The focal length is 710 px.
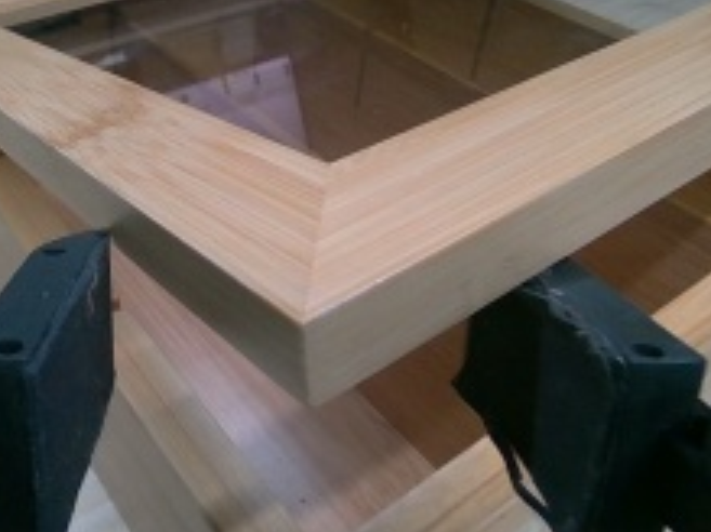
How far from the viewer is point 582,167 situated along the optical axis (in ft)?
0.304

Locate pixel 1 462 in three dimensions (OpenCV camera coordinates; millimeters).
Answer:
(-36, 20, 66)

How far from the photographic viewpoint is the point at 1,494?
6.7 centimetres

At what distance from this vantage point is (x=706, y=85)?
0.365 ft

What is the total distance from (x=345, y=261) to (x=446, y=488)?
2.42 inches

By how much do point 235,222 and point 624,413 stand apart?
0.152 feet

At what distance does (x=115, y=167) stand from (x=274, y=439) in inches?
5.26

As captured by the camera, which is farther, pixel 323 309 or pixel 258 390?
pixel 258 390

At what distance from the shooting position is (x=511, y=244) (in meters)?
0.088

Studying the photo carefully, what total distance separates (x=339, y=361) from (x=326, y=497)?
0.449 ft

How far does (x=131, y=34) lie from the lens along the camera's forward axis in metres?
0.244

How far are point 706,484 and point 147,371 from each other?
88mm

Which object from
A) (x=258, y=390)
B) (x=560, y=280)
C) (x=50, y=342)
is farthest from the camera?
(x=258, y=390)

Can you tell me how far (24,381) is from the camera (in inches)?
2.53

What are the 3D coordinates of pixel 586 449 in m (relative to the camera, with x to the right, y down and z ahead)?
(0.023, 0.019, 0.078)

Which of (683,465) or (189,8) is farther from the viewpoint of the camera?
(189,8)

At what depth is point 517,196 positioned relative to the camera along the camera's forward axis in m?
0.088

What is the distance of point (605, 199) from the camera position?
0.322 ft

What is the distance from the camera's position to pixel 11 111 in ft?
0.437

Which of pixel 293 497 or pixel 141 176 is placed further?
pixel 293 497

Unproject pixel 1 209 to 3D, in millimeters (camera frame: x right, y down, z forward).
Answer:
(-91, -15, 170)

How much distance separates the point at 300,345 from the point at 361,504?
142mm

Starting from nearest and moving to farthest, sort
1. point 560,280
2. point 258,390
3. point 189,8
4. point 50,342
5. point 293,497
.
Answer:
point 50,342 < point 560,280 < point 293,497 < point 258,390 < point 189,8
